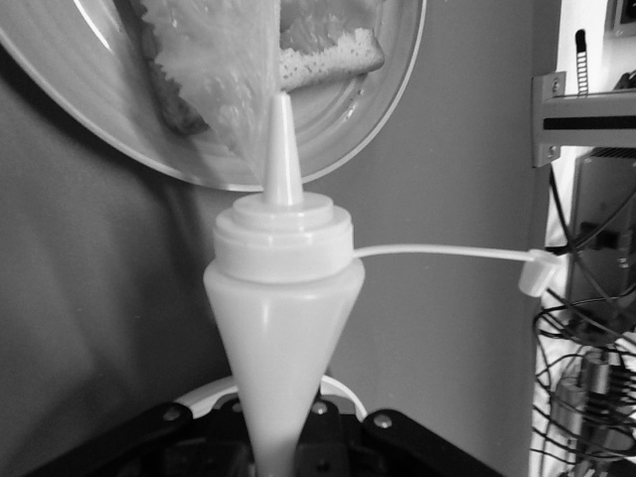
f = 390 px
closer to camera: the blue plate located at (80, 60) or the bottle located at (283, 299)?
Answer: The bottle is closer.
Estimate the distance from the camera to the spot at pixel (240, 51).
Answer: About 12 cm from the camera.
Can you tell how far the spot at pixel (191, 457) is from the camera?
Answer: The spot at pixel (191, 457) sits about 11 cm away.
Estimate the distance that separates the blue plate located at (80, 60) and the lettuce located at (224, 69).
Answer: About 6 cm apart.
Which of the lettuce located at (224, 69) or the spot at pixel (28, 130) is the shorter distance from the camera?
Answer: Going with the lettuce located at (224, 69).
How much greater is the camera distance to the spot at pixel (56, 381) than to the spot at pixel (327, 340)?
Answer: 7 cm more distance.
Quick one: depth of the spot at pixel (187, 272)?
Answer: Maybe 19 cm.
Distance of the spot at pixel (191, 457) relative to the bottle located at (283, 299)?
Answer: roughly 6 cm
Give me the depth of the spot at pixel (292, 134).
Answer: 10 cm or so.
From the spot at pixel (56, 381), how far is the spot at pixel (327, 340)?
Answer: It's about 14 cm.
